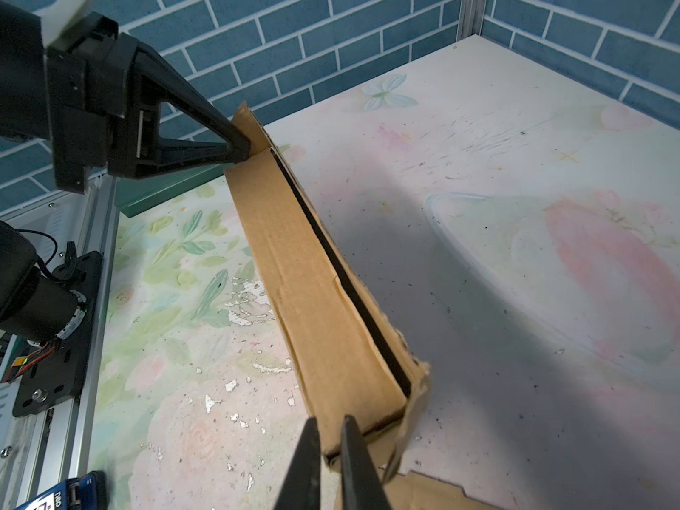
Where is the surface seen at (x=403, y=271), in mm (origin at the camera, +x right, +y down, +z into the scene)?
(67, 18, 312)

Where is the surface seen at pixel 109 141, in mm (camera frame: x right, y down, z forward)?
(-121, -55, 147)

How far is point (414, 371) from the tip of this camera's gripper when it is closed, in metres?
0.038

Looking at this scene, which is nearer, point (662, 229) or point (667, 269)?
point (667, 269)

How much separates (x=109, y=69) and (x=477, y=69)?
55.3 centimetres

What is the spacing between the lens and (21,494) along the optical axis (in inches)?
9.59

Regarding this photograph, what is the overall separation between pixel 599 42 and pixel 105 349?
0.757 meters

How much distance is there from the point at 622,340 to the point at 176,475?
0.389m

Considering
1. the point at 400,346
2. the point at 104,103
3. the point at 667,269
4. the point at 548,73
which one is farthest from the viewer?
the point at 548,73

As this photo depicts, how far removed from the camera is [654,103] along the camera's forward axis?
404 mm

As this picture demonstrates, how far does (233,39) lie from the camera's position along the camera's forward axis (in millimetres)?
480

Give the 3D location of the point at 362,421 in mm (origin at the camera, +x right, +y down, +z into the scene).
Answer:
(8, 57, 103)

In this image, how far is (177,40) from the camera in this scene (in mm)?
452

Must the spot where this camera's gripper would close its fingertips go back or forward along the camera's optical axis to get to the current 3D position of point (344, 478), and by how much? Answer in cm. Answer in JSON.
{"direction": "back", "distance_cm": 2.0}

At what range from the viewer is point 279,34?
1.649 ft

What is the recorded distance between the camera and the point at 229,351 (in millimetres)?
292

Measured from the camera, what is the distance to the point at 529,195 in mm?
342

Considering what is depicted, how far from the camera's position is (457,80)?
0.504 metres

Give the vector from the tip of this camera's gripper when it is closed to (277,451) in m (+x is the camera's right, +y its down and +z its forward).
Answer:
(-0.047, 0.101, 0.141)

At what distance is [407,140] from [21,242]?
1.566 ft

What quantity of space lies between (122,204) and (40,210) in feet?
0.715

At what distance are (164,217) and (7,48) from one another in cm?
32.9

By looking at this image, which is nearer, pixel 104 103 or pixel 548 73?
pixel 104 103

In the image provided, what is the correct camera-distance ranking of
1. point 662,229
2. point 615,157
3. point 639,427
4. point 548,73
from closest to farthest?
point 639,427 → point 662,229 → point 615,157 → point 548,73

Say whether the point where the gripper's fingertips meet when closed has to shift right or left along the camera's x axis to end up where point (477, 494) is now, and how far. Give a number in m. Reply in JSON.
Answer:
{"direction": "right", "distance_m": 0.102}

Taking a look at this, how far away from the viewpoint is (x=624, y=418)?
21.3 centimetres

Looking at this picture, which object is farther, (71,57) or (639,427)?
(639,427)
